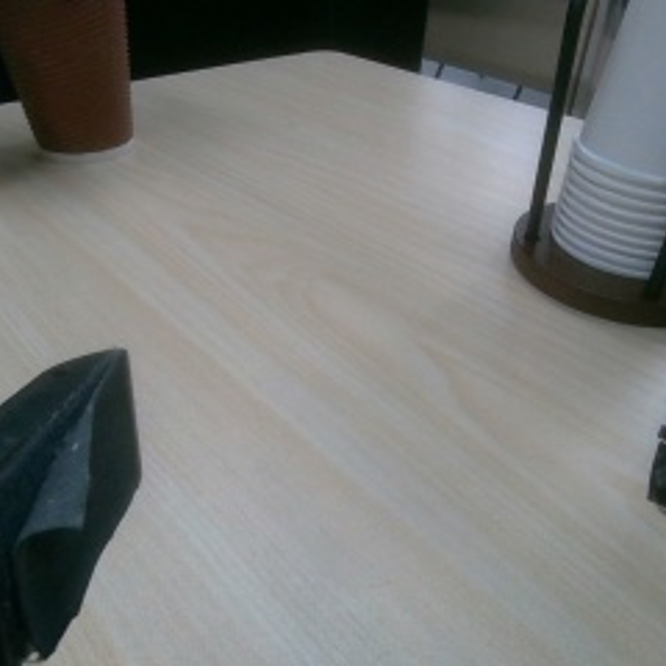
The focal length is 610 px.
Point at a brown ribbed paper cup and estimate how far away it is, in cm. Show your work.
Pixel: (59, 34)
Endpoints: (13, 80), (129, 74)
Span in the image = √((129 - 13)² + (80 - 74)²) = 116 px
Physical span ≈ 6.9 cm
Distance from the camera = focal length × physical span / span in the image = 610 × 6.9 / 116 = 36.3 cm
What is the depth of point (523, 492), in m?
0.191
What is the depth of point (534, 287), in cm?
28.8
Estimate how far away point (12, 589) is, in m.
0.061
